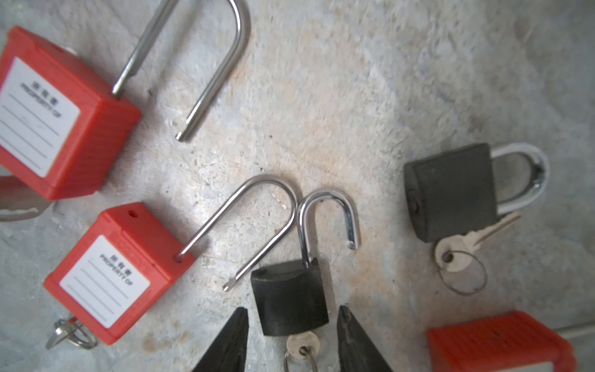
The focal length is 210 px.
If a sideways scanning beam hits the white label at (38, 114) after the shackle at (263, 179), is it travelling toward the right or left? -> left
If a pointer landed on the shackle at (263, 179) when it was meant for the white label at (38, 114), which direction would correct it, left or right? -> left
